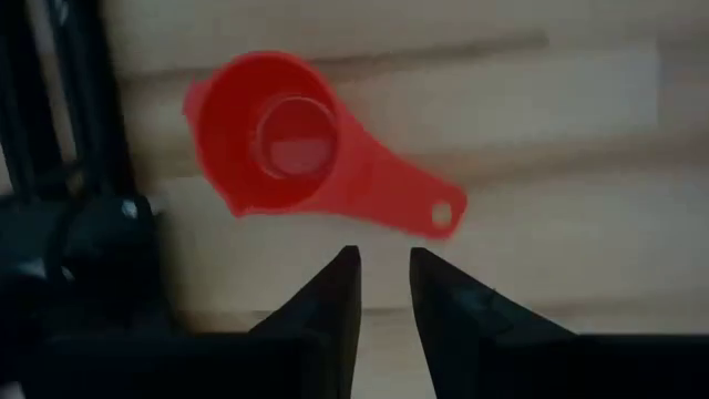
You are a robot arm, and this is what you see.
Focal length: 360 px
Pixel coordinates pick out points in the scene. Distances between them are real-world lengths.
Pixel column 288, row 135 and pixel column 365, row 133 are 4.4 cm apart.
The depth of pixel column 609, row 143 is 18.5 cm.
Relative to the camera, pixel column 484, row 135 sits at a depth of 19.6 cm.
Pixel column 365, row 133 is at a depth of 20.2 cm.
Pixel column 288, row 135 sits 20.5 cm from the camera.
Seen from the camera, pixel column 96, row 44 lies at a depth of 22.0 cm.
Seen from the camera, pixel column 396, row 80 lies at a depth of 20.0 cm.
